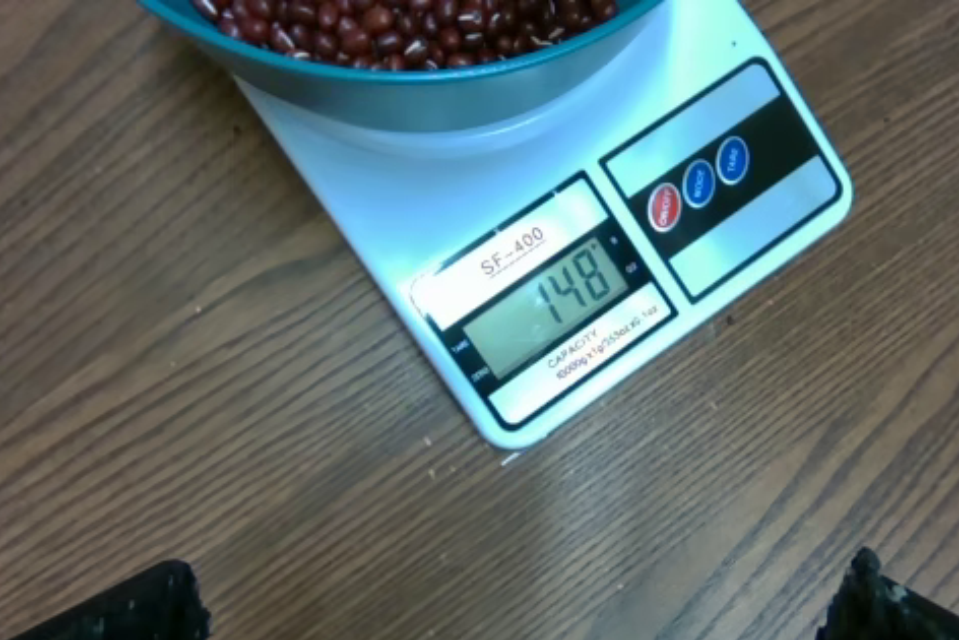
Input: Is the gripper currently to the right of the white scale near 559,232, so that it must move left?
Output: Nope
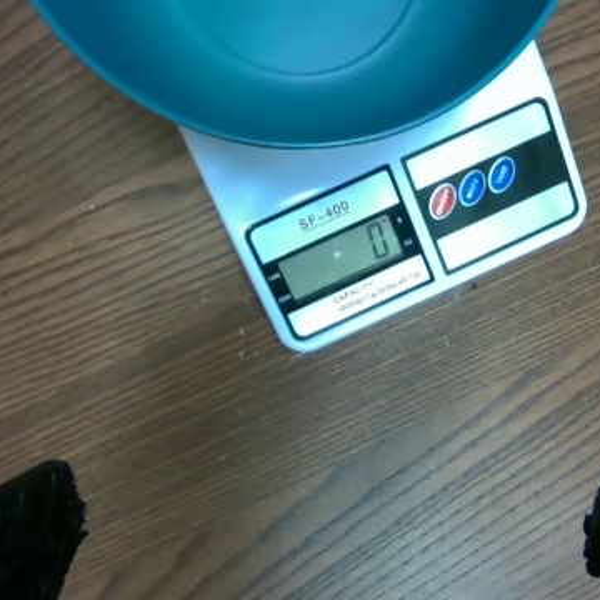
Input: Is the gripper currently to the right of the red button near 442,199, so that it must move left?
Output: Nope
